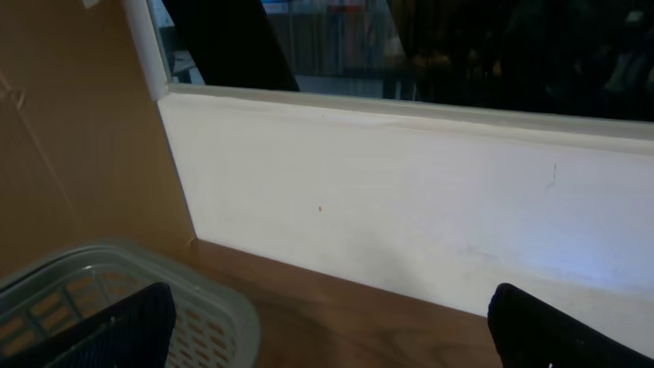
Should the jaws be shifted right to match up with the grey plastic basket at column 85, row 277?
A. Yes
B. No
B
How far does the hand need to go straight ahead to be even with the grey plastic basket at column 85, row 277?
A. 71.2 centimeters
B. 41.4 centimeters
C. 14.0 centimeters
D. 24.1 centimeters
D
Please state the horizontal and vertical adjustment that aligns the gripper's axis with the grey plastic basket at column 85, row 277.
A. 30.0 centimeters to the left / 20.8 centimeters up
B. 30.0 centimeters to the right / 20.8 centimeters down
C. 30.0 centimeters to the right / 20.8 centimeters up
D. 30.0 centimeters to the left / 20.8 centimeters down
D
